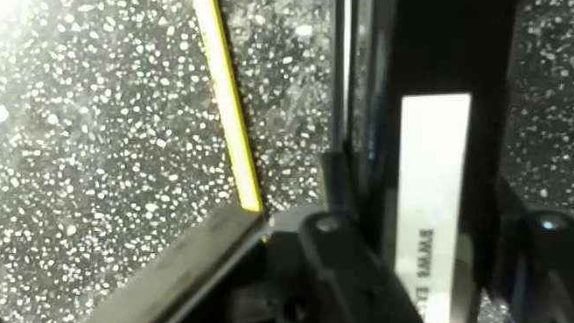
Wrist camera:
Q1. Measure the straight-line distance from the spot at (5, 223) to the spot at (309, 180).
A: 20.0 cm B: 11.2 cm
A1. B

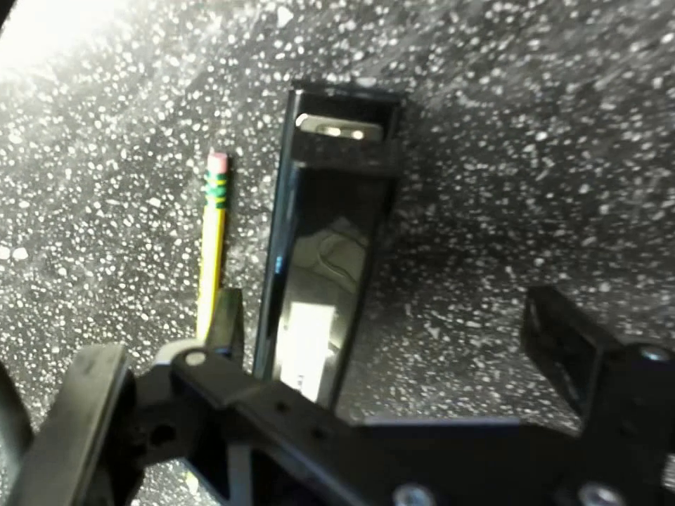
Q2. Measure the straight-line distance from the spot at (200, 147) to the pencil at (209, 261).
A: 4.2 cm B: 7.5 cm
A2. A

